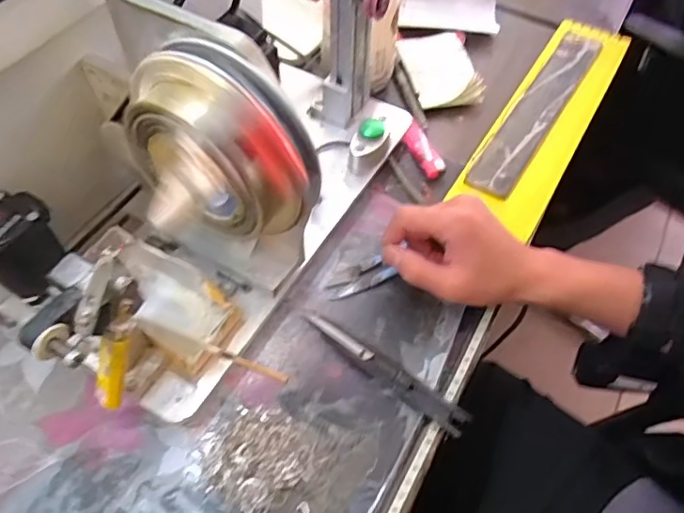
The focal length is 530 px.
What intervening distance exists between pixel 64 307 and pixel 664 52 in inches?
30.39

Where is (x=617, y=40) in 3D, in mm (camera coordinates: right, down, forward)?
(322, -252, 624)

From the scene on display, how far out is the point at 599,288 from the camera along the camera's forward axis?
400 mm

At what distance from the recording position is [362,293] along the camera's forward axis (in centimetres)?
43.6

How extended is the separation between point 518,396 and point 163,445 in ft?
1.093

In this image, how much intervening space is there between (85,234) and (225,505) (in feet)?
0.791

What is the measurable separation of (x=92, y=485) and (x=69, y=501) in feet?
0.051

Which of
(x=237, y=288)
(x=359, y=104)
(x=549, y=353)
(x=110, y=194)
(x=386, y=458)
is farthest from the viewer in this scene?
(x=549, y=353)

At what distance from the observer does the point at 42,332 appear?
10.52 inches

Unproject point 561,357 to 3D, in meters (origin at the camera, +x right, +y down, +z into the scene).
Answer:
(0.357, 0.164, 0.869)

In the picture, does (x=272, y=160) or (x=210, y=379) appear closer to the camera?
(x=272, y=160)

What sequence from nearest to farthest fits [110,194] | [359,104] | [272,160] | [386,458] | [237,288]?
[272,160] < [386,458] < [237,288] < [110,194] < [359,104]

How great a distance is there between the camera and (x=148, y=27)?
0.298 metres

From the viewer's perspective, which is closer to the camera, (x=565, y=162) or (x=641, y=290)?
(x=641, y=290)

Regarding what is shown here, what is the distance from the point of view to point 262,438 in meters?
0.360

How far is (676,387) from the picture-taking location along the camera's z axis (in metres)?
0.398

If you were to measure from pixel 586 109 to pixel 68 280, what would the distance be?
557mm

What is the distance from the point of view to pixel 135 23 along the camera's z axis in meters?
0.300

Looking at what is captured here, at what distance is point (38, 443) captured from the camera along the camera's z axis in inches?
14.40

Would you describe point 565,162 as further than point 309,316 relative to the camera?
Yes

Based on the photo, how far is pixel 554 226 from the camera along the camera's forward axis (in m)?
1.116

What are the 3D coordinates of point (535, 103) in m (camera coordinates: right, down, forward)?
(0.201, -0.159, 0.556)

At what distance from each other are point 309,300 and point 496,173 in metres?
0.212
